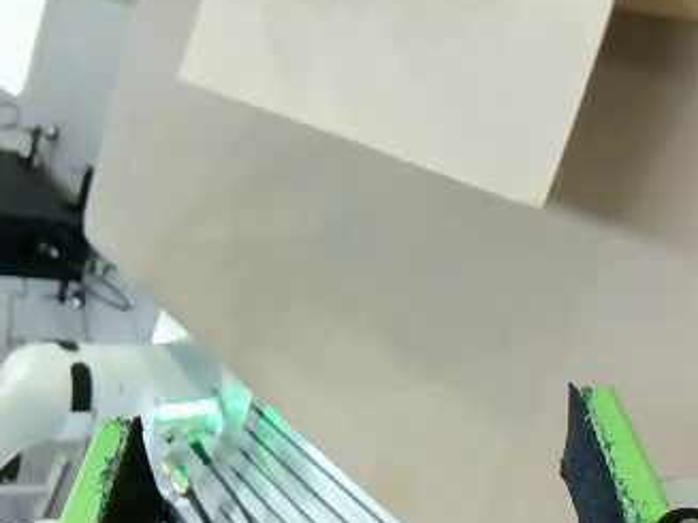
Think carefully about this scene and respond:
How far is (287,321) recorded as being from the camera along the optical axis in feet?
2.076

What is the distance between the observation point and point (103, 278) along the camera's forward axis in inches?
112.27

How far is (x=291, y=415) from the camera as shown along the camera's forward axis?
620 mm

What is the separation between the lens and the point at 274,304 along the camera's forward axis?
64.7 centimetres

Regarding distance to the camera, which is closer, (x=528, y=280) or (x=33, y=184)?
(x=528, y=280)

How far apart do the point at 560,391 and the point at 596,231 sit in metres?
0.096

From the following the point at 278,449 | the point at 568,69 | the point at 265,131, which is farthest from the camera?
the point at 278,449

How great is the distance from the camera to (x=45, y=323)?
324.0 cm

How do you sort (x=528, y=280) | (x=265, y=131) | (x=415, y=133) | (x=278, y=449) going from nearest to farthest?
(x=415, y=133), (x=528, y=280), (x=265, y=131), (x=278, y=449)

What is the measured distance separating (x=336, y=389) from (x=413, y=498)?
4.21 inches

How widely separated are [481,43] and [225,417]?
643 millimetres

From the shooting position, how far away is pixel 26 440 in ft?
2.470

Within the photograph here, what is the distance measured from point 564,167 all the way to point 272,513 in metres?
0.563

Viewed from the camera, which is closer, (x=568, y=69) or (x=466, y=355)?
(x=568, y=69)

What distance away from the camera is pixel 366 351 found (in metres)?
0.564

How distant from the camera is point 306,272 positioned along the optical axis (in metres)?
0.622

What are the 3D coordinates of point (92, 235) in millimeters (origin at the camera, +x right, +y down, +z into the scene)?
(-318, -31, 931)

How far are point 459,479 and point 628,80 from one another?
0.270 m

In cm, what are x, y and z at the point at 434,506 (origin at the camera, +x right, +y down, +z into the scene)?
(5.8, 16.5, 50.5)

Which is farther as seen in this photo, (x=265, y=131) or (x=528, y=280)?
(x=265, y=131)

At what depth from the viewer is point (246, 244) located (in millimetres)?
685

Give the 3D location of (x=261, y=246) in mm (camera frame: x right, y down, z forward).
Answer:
(-75, -13, 666)

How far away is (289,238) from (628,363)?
1.038ft
